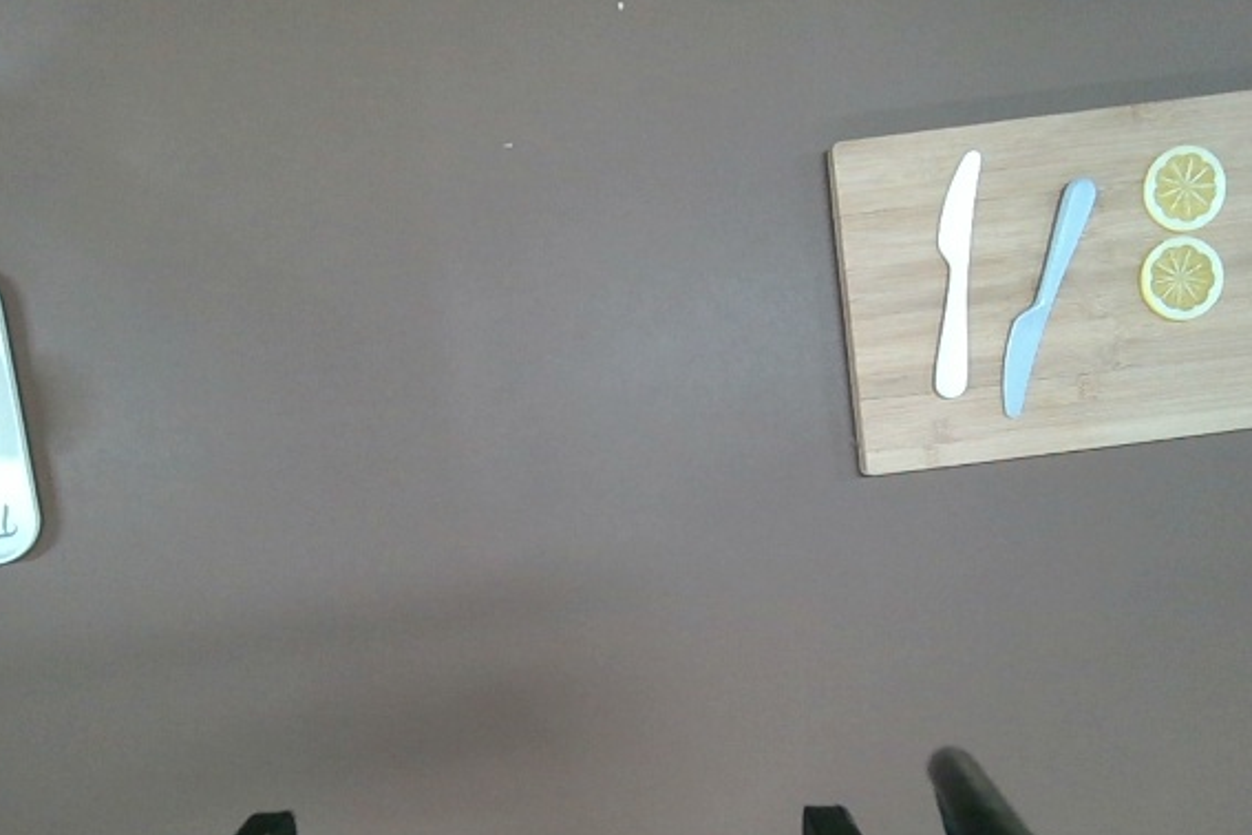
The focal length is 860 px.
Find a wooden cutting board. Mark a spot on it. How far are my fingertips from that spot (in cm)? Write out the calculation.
Where the fingertips would meet: pixel (549, 820), depth: about 16.4 cm
Wooden cutting board: pixel (1122, 374), depth: about 61.5 cm
Forward = object depth - fingertip depth = 61.5 - 16.4 = 45.1 cm
Right of the fingertips: about 38.6 cm
Down from the fingertips: about -15.8 cm
Distance = sqrt(forward^2 + right^2 + down^2) = sqrt(45.1^2 + 38.6^2 + (-15.8)^2) = 61.4 cm
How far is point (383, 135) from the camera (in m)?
0.613
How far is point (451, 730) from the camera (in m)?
0.646
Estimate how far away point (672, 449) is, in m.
0.630
